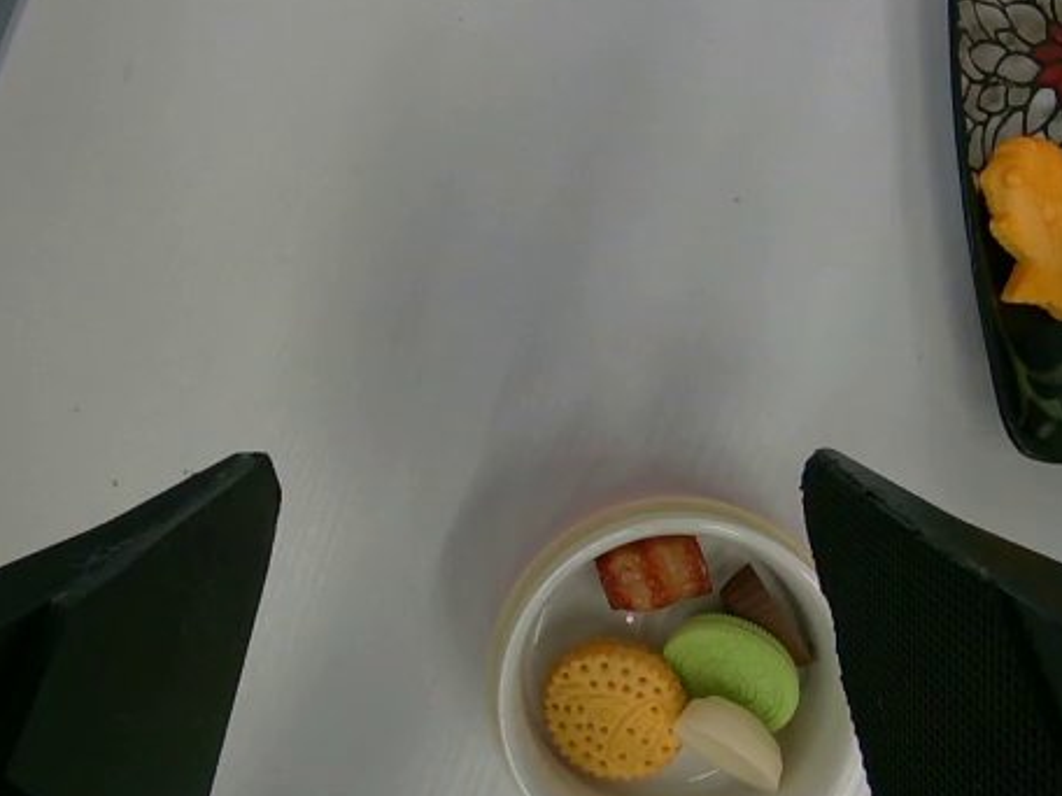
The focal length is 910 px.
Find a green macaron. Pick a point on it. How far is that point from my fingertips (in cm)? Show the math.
Where the fingertips would meet: pixel (532, 475), depth ≈ 14.9 cm
Green macaron: pixel (732, 662), depth ≈ 28.0 cm
Forward = object depth - fingertip depth = 28.0 - 14.9 = 13.1 cm
Right of the fingertips ≈ 6.3 cm
Down from the fingertips ≈ 7.5 cm
Total distance = √(forward² + right² + down²) = √(13.1² + 6.3² + 7.5²) = 16.4 cm
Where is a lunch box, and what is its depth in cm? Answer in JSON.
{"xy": [546, 720], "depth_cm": 29.6}
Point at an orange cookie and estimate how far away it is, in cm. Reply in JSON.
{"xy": [613, 706], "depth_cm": 28.7}
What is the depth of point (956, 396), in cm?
32.2
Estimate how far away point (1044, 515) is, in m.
0.320
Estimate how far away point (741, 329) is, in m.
0.324
